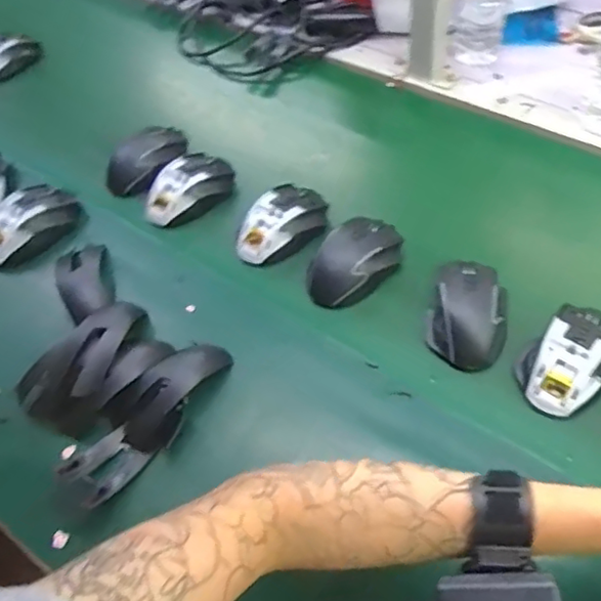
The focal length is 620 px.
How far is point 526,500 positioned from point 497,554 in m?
0.038

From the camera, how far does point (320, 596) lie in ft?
1.597

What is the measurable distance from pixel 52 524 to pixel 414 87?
2.205ft

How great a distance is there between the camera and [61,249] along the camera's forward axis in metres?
0.729

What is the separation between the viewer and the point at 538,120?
768 millimetres

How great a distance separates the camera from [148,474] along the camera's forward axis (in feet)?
1.767

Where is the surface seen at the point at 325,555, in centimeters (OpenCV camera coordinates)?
(1.6, 16.0, 39.5)

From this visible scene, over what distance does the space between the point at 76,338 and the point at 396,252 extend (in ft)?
1.089

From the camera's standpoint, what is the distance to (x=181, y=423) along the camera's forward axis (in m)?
0.545

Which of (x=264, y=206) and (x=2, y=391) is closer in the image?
(x=2, y=391)

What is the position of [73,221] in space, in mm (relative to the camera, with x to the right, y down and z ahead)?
(-271, -95, 744)

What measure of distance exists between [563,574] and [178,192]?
53.9 centimetres

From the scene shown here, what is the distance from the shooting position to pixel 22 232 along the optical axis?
2.319 feet

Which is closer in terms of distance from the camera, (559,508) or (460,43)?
(559,508)

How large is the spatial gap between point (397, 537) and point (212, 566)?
11.9 centimetres

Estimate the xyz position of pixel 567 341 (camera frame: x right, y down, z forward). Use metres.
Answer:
(0.237, 0.036, 0.544)

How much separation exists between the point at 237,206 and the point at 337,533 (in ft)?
1.510

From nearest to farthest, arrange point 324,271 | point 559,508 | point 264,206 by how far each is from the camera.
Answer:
point 559,508 < point 324,271 < point 264,206

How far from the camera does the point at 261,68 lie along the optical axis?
894 millimetres

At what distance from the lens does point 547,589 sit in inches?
13.90

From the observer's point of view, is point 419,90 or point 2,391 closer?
point 2,391

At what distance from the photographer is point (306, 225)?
0.690 meters

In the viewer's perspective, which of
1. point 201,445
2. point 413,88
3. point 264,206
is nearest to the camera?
point 201,445
